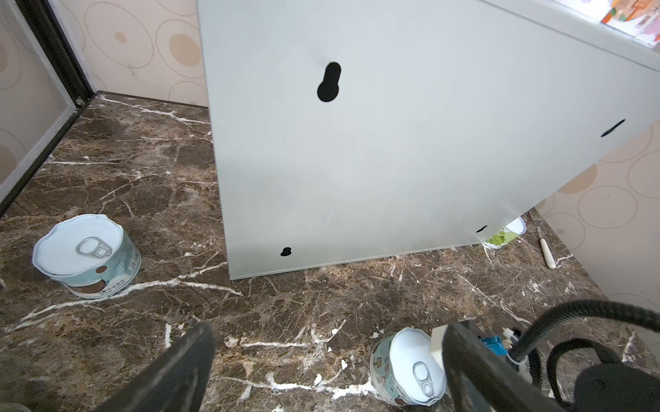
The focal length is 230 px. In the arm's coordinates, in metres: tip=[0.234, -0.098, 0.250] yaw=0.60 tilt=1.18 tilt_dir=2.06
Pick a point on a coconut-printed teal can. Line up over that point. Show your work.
Coconut-printed teal can: pixel (88, 255)
Going straight down, the gripper lands at: (270, 389)
Offset right in the picture ≈ -0.218 m
Offset up in the picture ≈ 0.104 m
Picture right, in the arm's axes = (cos(yaw), sin(yaw)) = (cos(0.60), sin(0.60)) = (0.825, 0.565)
Picture up, in the arm's axes = (-sin(yaw), cos(yaw)) = (-0.565, 0.825)
Move = offset right * picture right + offset up * picture up = -0.218 * (0.825, 0.565) + 0.104 * (-0.565, 0.825) = (-0.239, -0.037) m
Target = tip + move = (0.234, -0.098) + (-0.239, -0.037) = (-0.005, -0.135) m
Length of the move = sqrt((-0.239)^2 + (-0.037)^2) = 0.242 m
Lined up already (within 0.02 m)? 0.242 >= 0.02, so no
